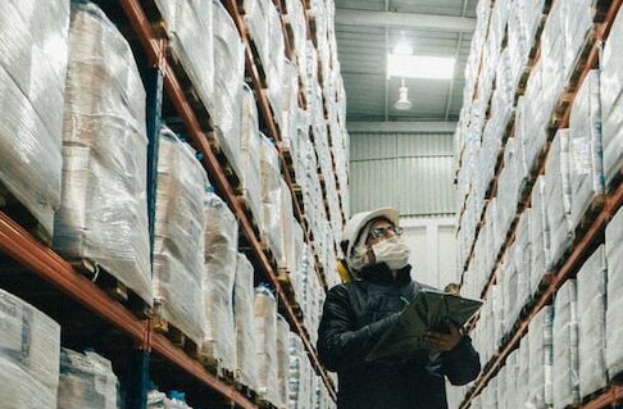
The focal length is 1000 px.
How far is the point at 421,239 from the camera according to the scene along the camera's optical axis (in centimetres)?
2043

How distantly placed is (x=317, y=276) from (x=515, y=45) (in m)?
4.45

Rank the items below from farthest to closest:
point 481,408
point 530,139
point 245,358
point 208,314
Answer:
point 481,408 → point 530,139 → point 245,358 → point 208,314

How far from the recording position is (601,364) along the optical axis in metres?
6.29

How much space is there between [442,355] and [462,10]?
1352cm

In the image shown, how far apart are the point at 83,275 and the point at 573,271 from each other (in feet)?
16.4

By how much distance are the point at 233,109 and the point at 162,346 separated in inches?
78.6

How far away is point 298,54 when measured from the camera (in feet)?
32.6

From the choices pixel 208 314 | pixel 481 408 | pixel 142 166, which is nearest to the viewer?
pixel 142 166

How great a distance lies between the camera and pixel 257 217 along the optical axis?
726cm

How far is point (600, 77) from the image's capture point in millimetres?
6388

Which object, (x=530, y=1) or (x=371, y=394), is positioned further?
(x=530, y=1)

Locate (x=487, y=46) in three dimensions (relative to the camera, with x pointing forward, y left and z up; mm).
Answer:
(12311, -2180, 1949)

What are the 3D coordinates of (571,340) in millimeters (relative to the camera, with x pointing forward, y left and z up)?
(7166, -1895, -992)

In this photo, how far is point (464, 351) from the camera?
3.46 metres

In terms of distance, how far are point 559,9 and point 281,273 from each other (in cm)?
322

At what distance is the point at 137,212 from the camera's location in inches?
161

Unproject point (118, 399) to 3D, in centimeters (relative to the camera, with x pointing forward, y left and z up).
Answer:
(408, 77, -78)

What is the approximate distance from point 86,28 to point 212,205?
2095 millimetres

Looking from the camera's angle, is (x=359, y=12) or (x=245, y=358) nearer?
(x=245, y=358)

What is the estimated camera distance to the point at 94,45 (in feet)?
12.4

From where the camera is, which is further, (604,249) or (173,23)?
(604,249)

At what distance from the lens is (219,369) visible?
591 centimetres
